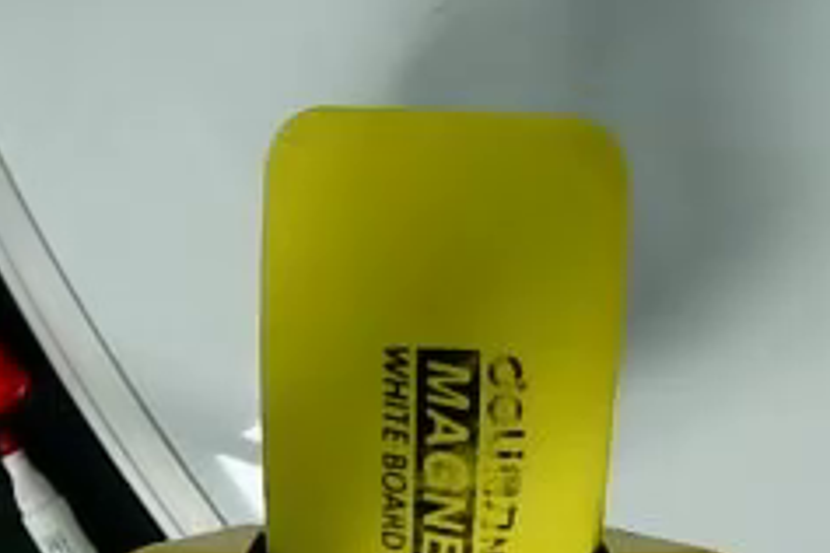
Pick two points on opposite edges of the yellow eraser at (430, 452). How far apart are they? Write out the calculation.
Real size ≈ 4.3 cm
Endpoints: (265, 448), (609, 457)
Apparent size = √((609 - 265)² + (457 - 448)²) = 344 px
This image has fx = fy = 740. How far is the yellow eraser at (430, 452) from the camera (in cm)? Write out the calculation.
Depth = focal length · real size / apparent size = 740 · 4.3 / 344 = 9.2 cm
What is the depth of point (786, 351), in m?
0.17
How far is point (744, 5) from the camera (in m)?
0.17
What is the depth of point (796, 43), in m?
0.17
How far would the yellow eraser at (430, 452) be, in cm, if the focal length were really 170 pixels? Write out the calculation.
Depth = focal length · real size / apparent size = 170 · 4.3 / 344 = 2.1 cm
